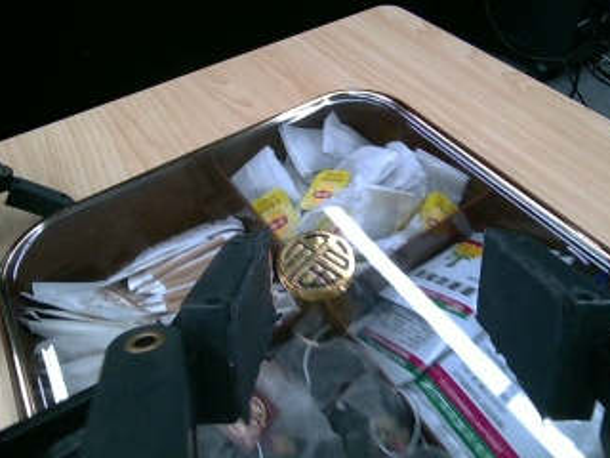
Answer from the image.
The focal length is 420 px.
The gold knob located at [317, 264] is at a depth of 17.5 cm.
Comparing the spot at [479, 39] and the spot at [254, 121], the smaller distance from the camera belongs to the spot at [254, 121].
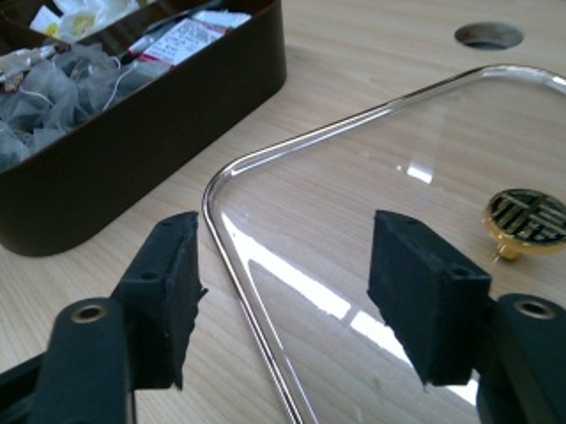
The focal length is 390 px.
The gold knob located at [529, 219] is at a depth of 16.8 cm.
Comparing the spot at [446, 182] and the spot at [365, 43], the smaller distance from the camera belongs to the spot at [446, 182].
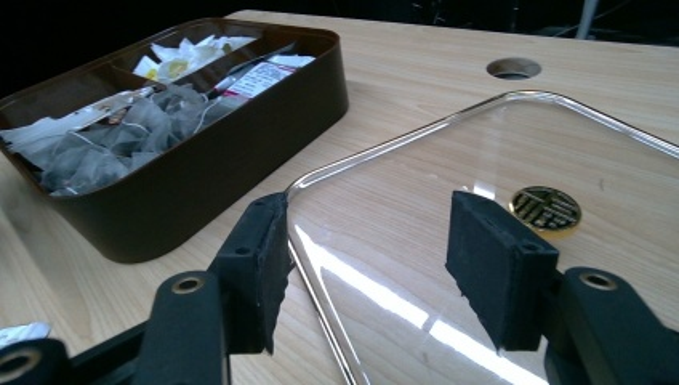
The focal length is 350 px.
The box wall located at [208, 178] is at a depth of 23.5 cm.
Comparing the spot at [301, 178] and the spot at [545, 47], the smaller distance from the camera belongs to the spot at [301, 178].
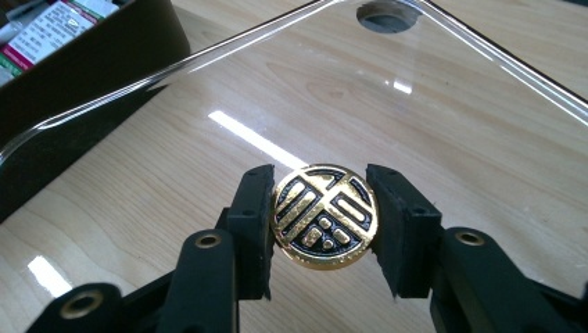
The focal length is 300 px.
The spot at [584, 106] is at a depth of 19.2 cm.
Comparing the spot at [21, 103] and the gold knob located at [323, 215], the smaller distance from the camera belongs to the gold knob located at [323, 215].
